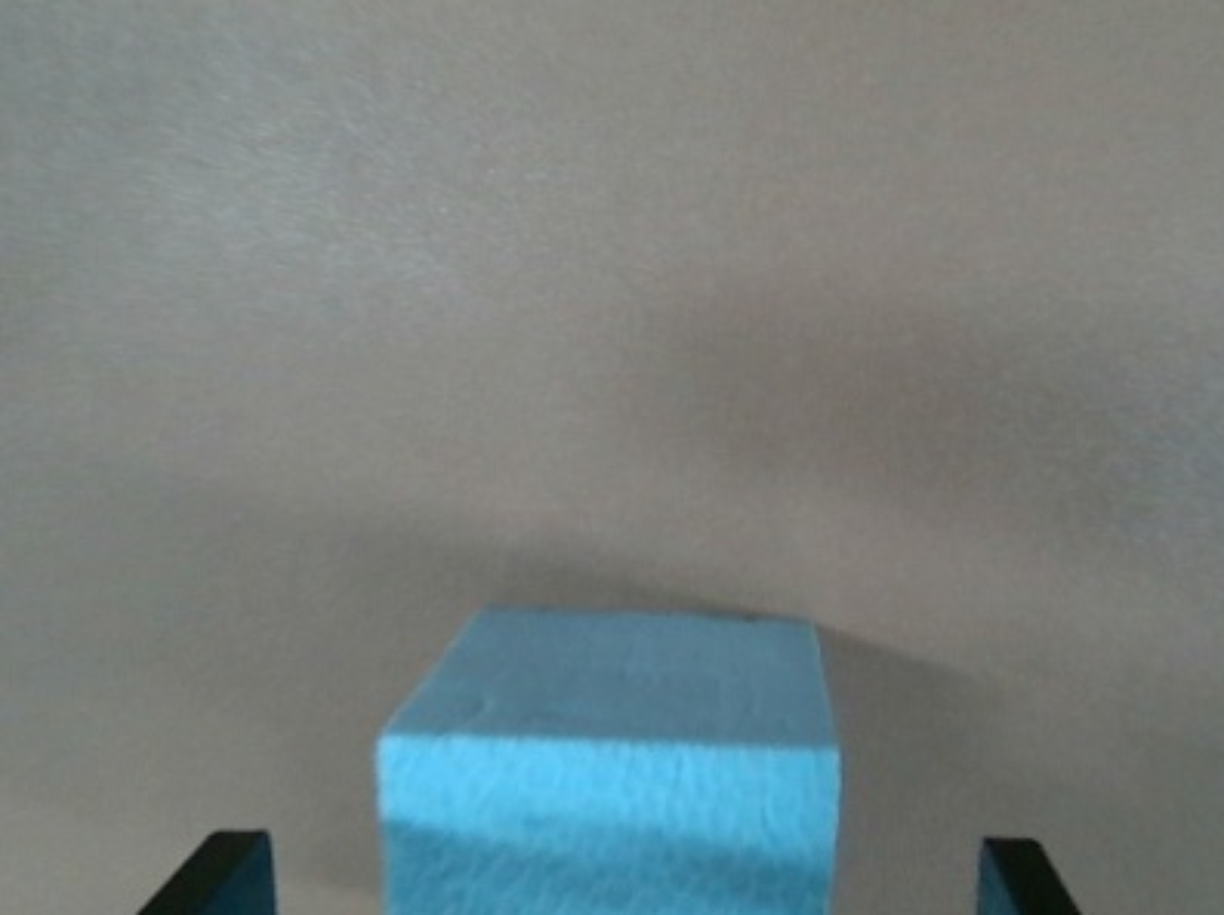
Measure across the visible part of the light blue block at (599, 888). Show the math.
Physical size ≈ 5.8 cm
Endpoints: (383, 878), (830, 899)
Apparent size = √((830 − 383)² + (899 − 878)²) = 447 px
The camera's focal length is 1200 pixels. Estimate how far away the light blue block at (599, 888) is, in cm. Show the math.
Distance = focal length × physical size ÷ apparent size = 1200 × 5.8 ÷ 447 = 15.6 cm
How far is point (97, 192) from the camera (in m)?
0.206
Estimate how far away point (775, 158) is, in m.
0.201
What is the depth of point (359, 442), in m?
0.210
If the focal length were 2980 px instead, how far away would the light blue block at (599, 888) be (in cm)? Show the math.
Distance = focal length × physical size ÷ apparent size = 2980 × 5.8 ÷ 447 = 38.7 cm
